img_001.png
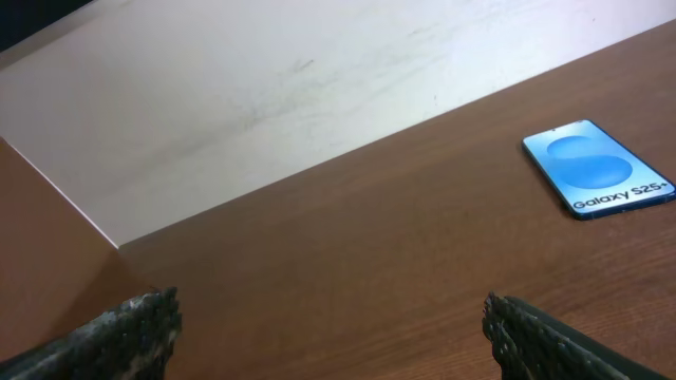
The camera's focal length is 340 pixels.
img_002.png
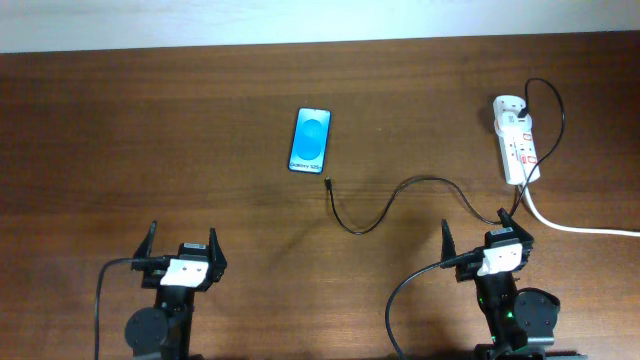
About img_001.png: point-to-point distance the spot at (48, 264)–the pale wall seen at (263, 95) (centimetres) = 46.4
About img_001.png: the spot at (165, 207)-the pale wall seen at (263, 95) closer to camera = pale wall seen at (263, 95)
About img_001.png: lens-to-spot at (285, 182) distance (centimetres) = 63.3
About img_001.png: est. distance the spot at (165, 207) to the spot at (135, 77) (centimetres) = 25.1
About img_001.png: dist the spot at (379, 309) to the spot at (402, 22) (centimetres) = 43.6
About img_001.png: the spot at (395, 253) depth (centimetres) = 36.1
